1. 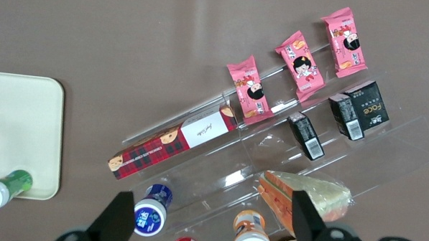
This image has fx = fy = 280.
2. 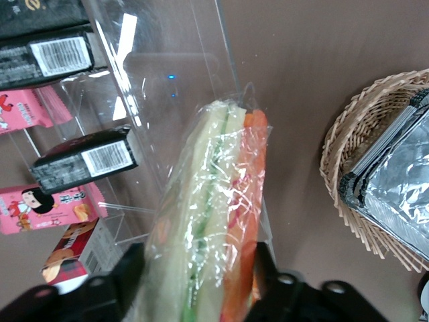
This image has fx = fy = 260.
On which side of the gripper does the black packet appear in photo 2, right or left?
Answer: left
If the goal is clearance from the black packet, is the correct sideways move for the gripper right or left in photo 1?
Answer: left
